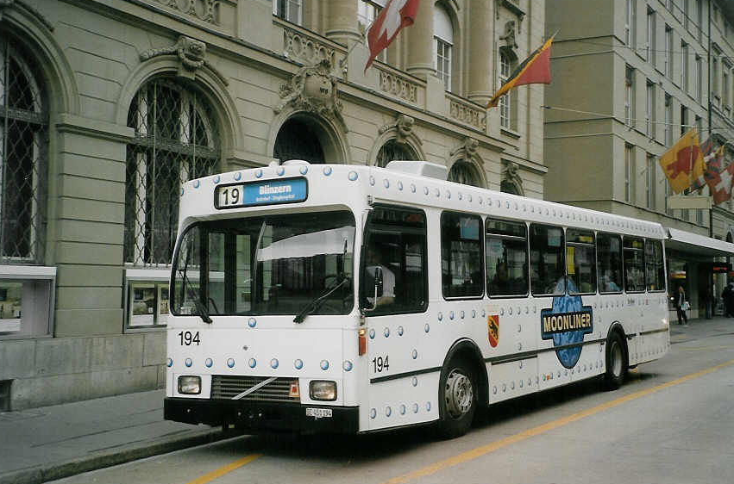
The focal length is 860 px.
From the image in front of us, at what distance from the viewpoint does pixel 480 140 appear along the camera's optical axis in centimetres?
2525

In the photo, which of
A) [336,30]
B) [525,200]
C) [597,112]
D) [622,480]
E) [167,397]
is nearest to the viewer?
[622,480]

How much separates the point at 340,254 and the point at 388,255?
0.60 metres

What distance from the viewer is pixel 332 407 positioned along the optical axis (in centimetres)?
794

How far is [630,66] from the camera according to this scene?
39.7 meters

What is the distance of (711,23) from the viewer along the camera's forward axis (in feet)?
170

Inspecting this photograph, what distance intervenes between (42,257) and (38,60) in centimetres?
282

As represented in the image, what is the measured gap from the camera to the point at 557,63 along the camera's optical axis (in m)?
39.3

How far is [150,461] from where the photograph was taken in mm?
8902

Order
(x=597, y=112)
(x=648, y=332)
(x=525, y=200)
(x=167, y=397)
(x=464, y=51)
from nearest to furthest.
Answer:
(x=167, y=397) → (x=525, y=200) → (x=648, y=332) → (x=464, y=51) → (x=597, y=112)

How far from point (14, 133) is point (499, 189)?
17.8 meters

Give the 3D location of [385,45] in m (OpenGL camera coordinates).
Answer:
(0.39, 4.00, -17.47)

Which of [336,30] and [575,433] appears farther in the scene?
[336,30]

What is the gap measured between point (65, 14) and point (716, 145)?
46808 millimetres

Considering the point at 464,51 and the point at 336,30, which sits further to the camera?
the point at 464,51

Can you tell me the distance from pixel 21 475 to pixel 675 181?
32282 millimetres

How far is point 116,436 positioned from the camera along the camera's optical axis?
9710 millimetres

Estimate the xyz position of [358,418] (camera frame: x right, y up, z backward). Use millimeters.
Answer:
(-79, -1629, -7922)

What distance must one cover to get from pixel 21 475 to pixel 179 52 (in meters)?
8.59

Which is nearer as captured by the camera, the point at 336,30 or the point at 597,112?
the point at 336,30

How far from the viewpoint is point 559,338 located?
1233cm

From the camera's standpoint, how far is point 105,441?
30.8ft

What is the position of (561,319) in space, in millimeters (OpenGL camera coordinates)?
(2818, -1116, -12437)
